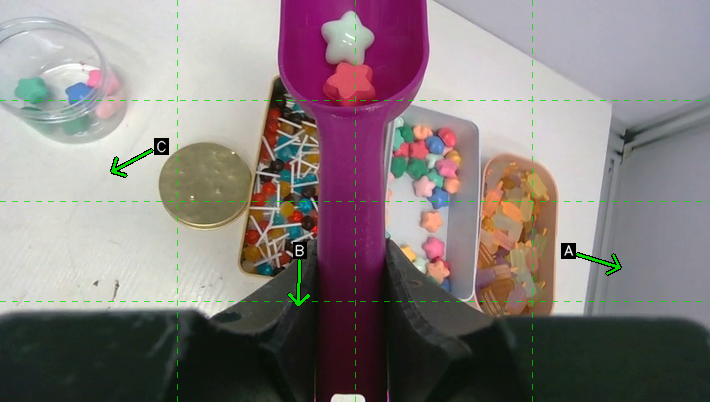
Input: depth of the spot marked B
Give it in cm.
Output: About 8.3 centimetres.
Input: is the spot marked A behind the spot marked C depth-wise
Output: Yes.
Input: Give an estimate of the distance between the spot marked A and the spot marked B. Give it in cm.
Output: About 56.6 centimetres.
